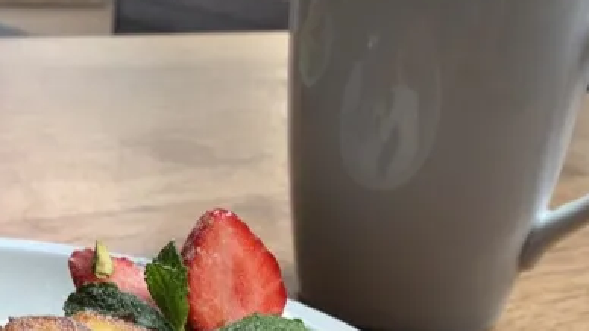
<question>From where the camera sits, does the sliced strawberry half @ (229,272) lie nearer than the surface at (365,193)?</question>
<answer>Yes.</answer>
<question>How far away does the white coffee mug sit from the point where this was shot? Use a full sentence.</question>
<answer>The range from the camera to the white coffee mug is 474 millimeters.</answer>
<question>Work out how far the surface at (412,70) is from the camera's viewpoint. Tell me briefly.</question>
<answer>The scene depth at the surface at (412,70) is 475 millimeters.</answer>
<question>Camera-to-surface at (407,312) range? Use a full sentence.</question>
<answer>The surface at (407,312) has a depth from the camera of 497 millimeters.</answer>
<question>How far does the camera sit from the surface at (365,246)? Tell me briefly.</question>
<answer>The scene depth at the surface at (365,246) is 496 millimeters.</answer>
